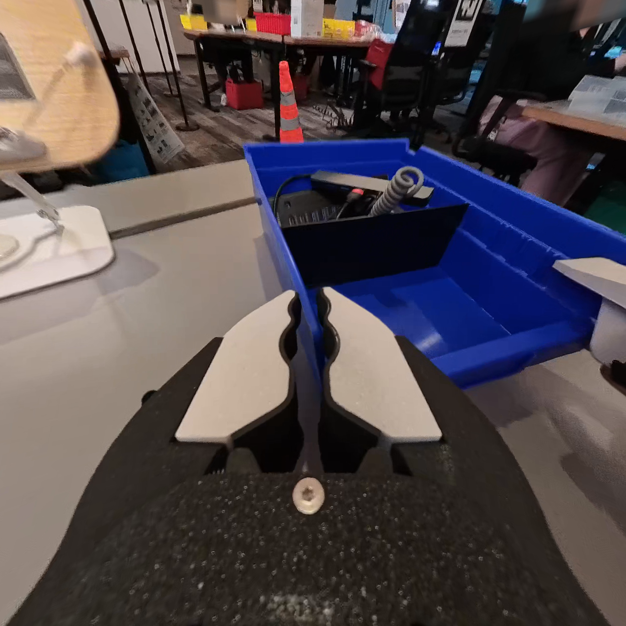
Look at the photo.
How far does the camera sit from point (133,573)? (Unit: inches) Its depth is about 1.6 in.
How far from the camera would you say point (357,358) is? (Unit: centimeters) The depth is 8.5 cm.
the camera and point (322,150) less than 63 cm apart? Yes.
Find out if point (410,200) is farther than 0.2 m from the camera Yes.
